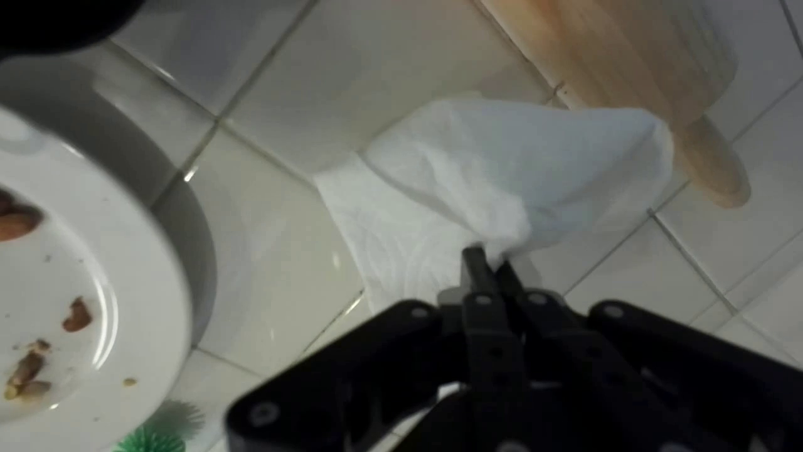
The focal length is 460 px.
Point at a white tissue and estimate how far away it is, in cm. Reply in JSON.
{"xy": [503, 174], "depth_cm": 16.1}
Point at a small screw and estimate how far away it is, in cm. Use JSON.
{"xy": [266, 410], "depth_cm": 8.6}
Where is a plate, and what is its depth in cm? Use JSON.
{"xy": [96, 255], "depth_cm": 19.9}
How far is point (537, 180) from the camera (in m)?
0.159
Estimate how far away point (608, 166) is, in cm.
15.9
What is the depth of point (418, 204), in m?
0.176
